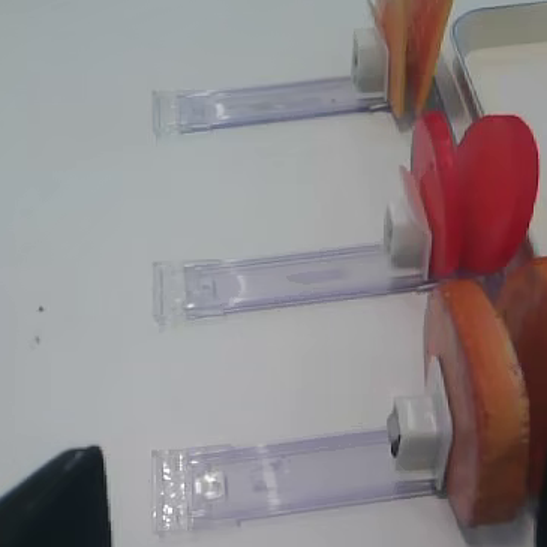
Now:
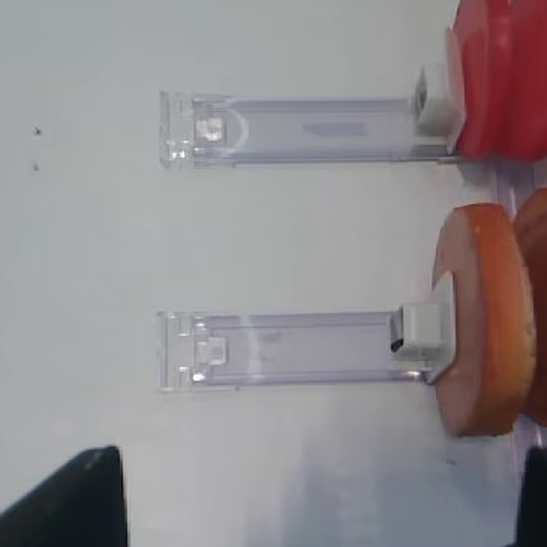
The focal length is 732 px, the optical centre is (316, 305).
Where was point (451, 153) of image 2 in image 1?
[427, 280]
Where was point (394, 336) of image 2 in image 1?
[393, 435]
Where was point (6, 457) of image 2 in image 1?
out of view
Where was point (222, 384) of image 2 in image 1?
[223, 518]
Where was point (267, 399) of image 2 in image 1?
[271, 530]
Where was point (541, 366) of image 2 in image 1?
[545, 435]
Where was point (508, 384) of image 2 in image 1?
[505, 430]
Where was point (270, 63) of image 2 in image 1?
[252, 231]
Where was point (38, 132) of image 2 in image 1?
[40, 308]
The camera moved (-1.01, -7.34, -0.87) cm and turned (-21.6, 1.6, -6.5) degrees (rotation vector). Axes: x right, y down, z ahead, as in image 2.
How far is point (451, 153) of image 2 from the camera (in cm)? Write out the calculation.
Same point in image 1: (427, 280)
Lens distortion: small
With the camera's turn undone = (427, 280) rotated by (21.6, -1.6, 6.5) degrees = (434, 1)
Disparity in y = 1 - 153 = -152 px
Pixels from centre = 1 - 305 = -304 px
Depth = (focal length * move down - pixels from centre * move ahead) / disparity = (732 * (-7.34) - (-304) * (-0.87)) / (-152) = (-5372.88 - 264.48) / (-152) = -5637.36 / (-152) = 37.1 cm
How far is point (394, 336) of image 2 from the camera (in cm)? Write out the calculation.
Same point in image 1: (393, 435)
Lens distortion: small
With the camera's turn undone = (393, 435) rotated by (21.6, -1.6, 6.5) degrees = (373, 163)
Disparity in y = 163 - 336 = -173 px
Pixels from centre = 163 - 305 = -142 px
Depth = (focal length * move down - pixels from centre * move ahead) / disparity = (732 * (-7.34) - (-142) * (-0.87)) / (-173) = (-5372.88 - 123.54) / (-173) = -5496.42 / (-173) = 31.8 cm
